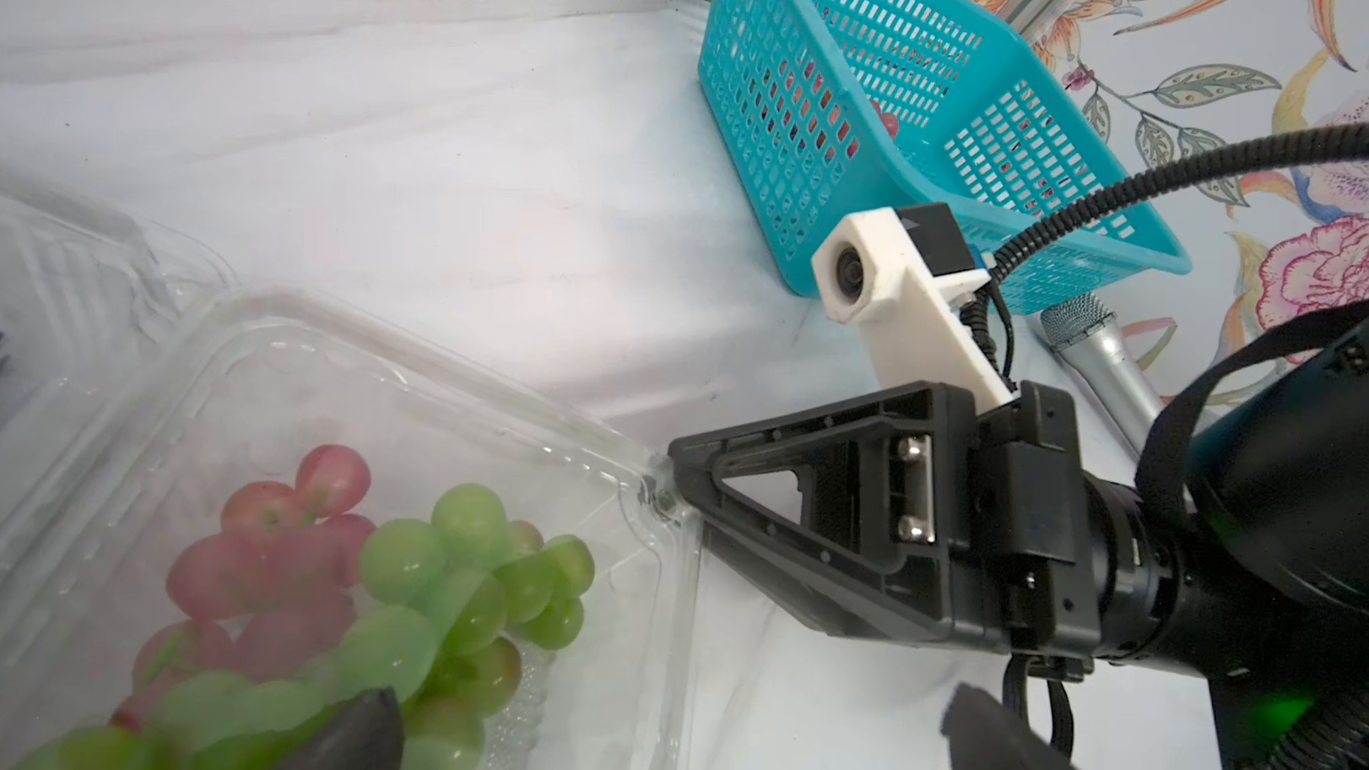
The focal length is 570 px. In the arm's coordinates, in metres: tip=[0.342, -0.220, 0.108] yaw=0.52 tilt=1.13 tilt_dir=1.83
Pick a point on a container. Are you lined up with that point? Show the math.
Container: pixel (263, 376)
Where the gripper would land, going straight down: (520, 763)
Error right in the picture ≈ -0.098 m
Error up in the picture ≈ 0.098 m
Picture right, in the arm's axes = (cos(yaw), sin(yaw)) = (cos(0.52), sin(0.52)) = (0.868, 0.497)
Picture up, in the arm's axes = (-sin(yaw), cos(yaw)) = (-0.497, 0.868)
Move = error right × picture right + error up × picture up = -0.098 × (0.868, 0.497) + 0.098 × (-0.497, 0.868) = (-0.134, 0.036) m
Target = tip + move = (0.342, -0.220) + (-0.134, 0.036) = (0.208, -0.184) m
Length of the move = √((-0.134)² + 0.036²) = 0.139 m
Lined up (within 0.02 m)? 0.139 ≥ 0.02, so no
